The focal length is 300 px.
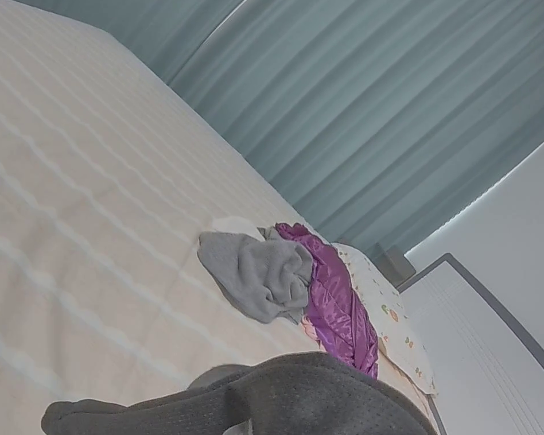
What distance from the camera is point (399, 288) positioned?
4.938 feet

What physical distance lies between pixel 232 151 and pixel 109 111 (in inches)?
27.38

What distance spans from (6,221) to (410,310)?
1504 millimetres

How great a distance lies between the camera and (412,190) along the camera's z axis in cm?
169.5

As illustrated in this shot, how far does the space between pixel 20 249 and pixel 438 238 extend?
74.63 inches

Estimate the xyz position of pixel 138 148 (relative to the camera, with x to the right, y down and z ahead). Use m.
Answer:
(-0.264, -0.144, 0.571)

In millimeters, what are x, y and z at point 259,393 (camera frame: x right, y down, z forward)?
(-4, 54, 82)

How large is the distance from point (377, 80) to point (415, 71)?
220 millimetres

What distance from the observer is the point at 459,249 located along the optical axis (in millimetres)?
1452

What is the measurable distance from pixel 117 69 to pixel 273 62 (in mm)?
874

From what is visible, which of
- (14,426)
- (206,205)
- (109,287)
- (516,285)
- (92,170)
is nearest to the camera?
(14,426)

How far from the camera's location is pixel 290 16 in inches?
57.16

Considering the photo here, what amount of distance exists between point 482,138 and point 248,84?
4.489 feet

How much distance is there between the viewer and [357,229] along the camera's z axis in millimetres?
1789

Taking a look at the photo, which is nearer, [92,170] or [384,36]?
[92,170]

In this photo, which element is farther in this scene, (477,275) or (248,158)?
(248,158)

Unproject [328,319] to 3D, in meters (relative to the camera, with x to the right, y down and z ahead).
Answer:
(0.117, 0.206, 0.577)

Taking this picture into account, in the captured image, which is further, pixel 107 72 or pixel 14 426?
pixel 107 72

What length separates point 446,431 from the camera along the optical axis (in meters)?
0.732

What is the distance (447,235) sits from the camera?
1622mm

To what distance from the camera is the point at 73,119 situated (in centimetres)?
45.5

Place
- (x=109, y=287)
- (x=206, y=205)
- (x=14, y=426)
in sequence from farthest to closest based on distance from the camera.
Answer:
(x=206, y=205), (x=109, y=287), (x=14, y=426)

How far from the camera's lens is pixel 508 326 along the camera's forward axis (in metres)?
0.878
